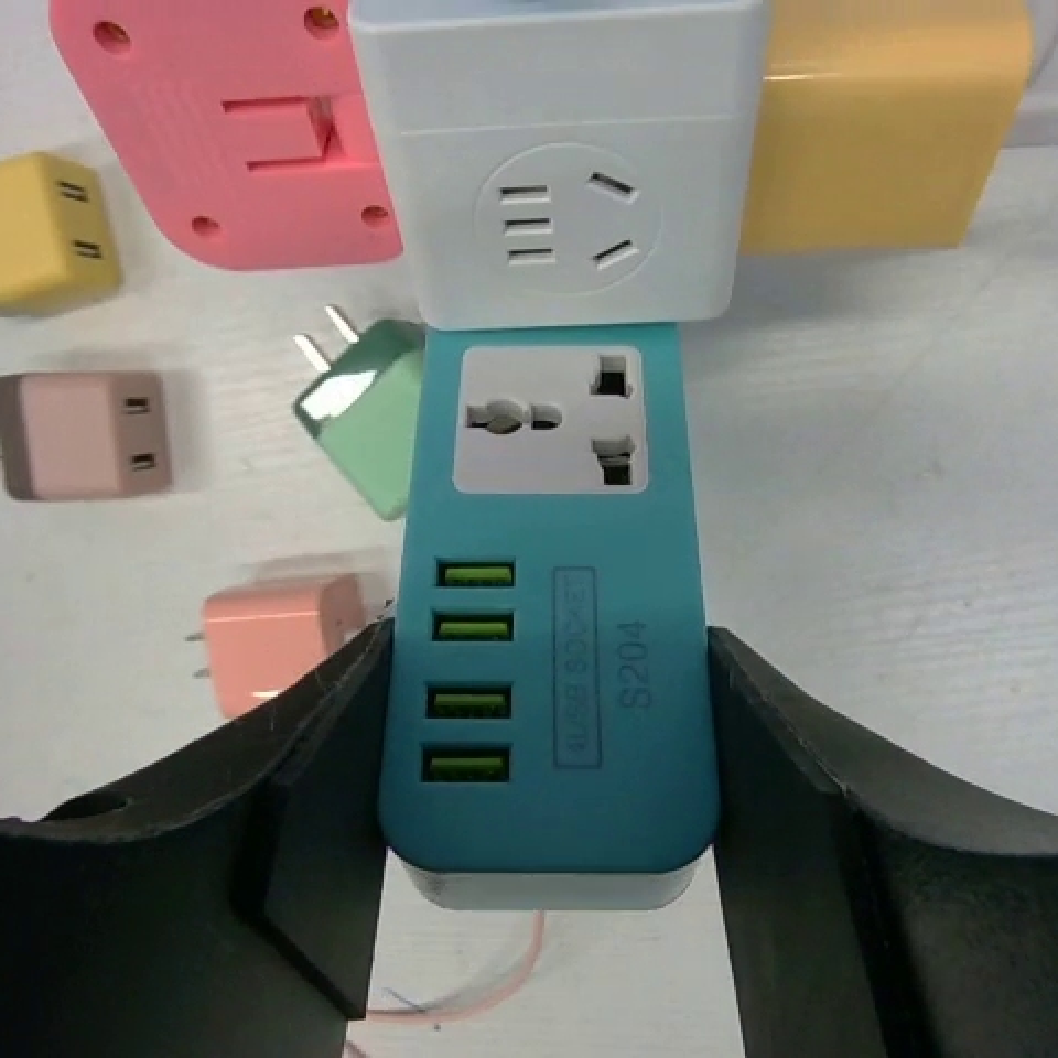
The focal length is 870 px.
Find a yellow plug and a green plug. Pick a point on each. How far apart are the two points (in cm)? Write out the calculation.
Yellow plug: at (20, 225), depth ≈ 25.8 cm
Green plug: at (358, 408), depth ≈ 24.2 cm
Gap across the image ≈ 12.1 cm
Depth gap = 25.8 − 24.2 = 1.6 cm
Straight-line distance = √(gap across the image² + depth gap²) = √(12.1² + 1.6²) = 12.2 cm
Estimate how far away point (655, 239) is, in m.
0.140
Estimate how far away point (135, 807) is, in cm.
7.2
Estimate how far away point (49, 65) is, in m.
0.274
